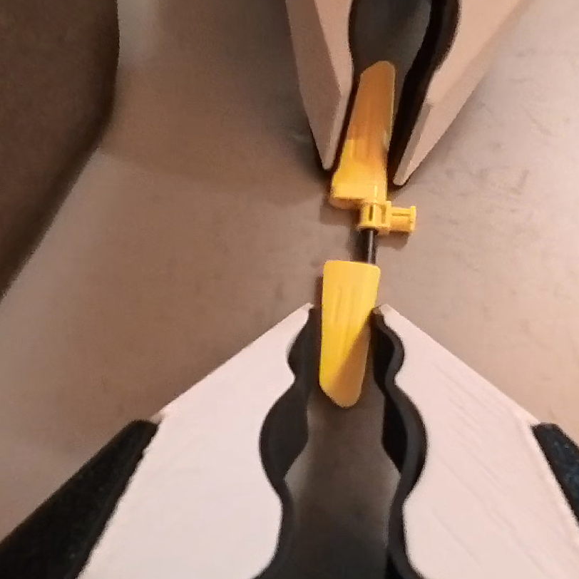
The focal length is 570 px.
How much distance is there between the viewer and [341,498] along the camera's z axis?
5.47 inches

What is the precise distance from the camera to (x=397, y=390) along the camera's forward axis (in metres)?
0.101

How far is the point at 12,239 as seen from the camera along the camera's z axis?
16.3 cm

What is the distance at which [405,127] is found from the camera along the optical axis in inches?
6.06

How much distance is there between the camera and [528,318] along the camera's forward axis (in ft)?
0.488

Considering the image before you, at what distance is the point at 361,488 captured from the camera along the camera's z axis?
0.457 ft

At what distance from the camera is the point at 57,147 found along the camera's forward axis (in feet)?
0.551
